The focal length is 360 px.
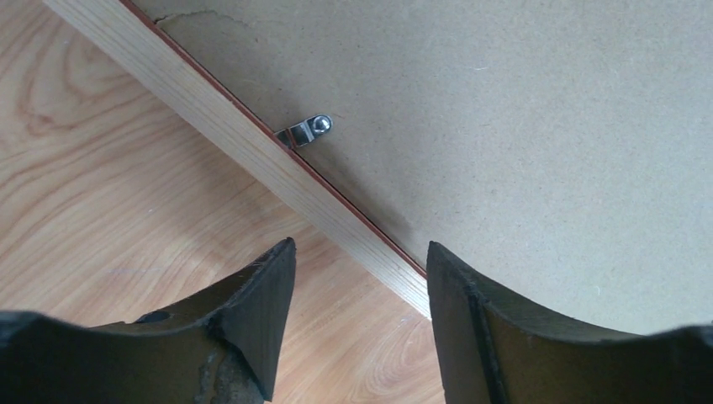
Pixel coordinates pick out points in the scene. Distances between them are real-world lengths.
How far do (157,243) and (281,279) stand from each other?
2.62 inches

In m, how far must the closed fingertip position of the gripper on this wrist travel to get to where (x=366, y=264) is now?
0.02

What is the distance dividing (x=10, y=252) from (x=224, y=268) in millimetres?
78

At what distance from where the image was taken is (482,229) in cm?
18.1

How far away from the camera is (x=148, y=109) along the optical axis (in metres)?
0.13

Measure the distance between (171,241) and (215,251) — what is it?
0.058 feet

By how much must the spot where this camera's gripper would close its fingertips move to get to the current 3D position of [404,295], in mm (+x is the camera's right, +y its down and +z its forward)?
(20, 23, 16)

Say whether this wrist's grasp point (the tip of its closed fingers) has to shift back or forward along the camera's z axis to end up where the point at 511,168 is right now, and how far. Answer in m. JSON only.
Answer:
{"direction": "forward", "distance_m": 0.019}

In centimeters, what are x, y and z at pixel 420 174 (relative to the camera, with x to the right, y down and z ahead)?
(2.5, -1.4, 16.1)

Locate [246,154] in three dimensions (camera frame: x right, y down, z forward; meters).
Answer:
(-0.042, -0.018, 0.131)

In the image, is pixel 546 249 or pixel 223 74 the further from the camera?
pixel 546 249

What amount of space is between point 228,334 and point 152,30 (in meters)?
0.09

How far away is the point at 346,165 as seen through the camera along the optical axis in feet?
0.50

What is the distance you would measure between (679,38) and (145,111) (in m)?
0.22

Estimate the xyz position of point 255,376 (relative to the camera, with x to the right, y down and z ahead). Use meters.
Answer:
(-0.028, 0.044, 0.092)

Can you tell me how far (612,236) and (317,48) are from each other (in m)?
0.19

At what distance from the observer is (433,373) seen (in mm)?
223

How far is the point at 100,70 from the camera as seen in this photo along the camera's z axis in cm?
11.9

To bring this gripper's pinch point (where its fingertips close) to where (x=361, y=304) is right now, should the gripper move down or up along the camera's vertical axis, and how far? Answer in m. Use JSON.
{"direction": "down", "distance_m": 0.033}

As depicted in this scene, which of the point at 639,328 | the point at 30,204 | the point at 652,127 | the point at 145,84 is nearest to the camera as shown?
the point at 145,84

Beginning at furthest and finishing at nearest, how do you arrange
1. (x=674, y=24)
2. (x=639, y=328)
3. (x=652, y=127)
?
(x=639, y=328), (x=652, y=127), (x=674, y=24)

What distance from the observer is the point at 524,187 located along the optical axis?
0.574 ft

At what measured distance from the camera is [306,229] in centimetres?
16.1

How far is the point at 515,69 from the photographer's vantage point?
0.486 ft

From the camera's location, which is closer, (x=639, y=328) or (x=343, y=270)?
(x=343, y=270)

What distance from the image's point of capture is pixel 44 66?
11.6 centimetres

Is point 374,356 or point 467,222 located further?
point 374,356
